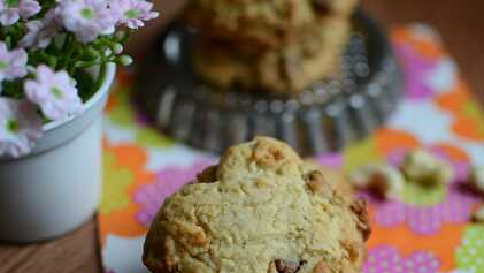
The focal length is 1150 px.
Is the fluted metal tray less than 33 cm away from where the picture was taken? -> Nope
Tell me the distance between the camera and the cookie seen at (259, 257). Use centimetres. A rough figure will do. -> 38 cm
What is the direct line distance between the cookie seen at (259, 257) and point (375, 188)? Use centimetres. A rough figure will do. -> 9 cm
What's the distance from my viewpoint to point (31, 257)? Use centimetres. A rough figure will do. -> 42 cm
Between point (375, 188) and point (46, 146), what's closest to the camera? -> Point (46, 146)
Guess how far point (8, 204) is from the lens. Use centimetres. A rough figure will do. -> 41 cm
